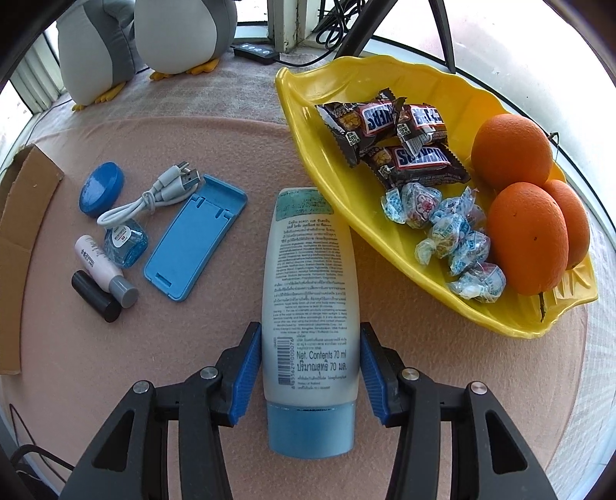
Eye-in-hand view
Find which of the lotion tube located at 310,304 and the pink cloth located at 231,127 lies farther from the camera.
The pink cloth.
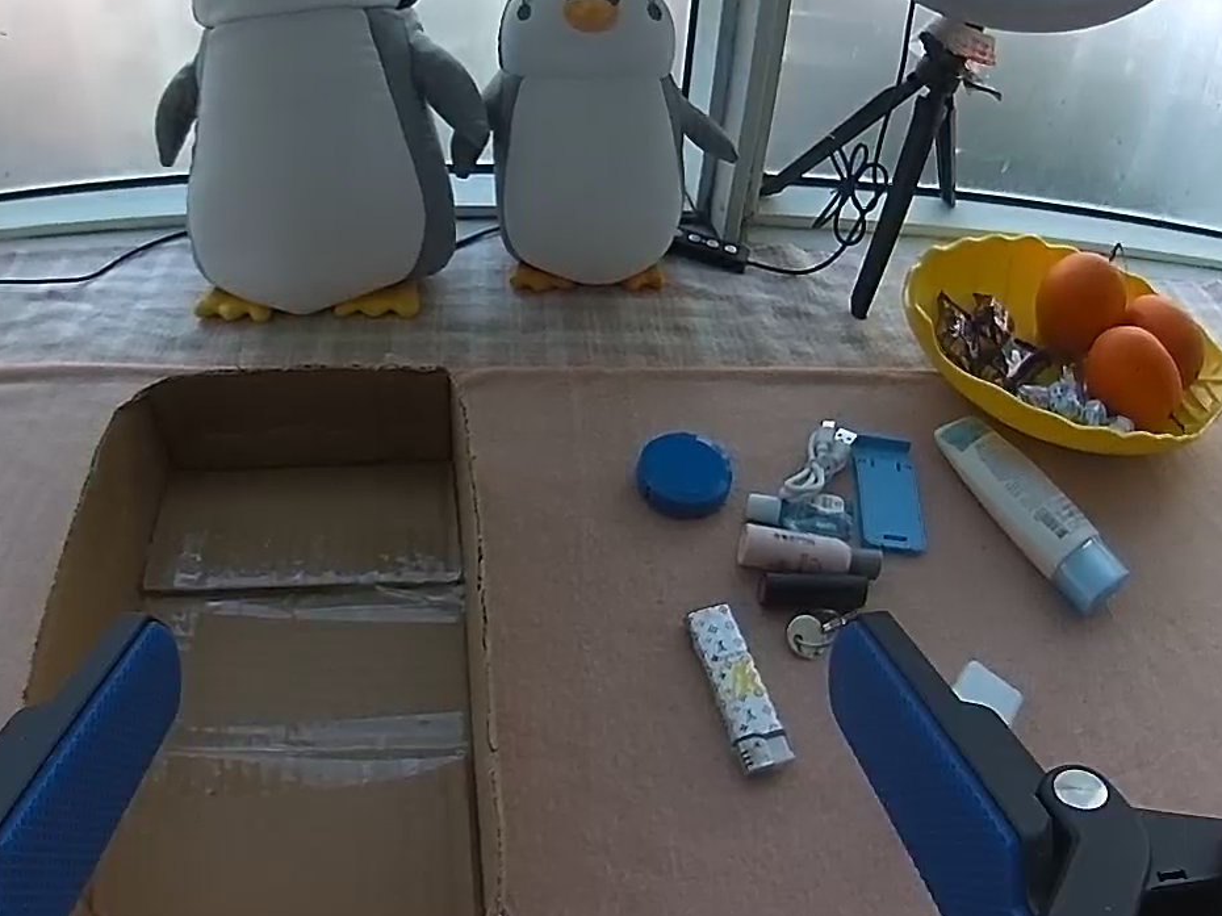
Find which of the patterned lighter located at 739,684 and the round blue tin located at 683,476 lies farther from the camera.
The round blue tin.
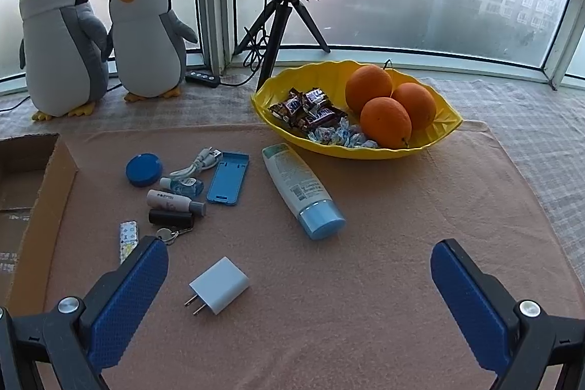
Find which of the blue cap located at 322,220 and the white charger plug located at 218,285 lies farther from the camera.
The blue cap.
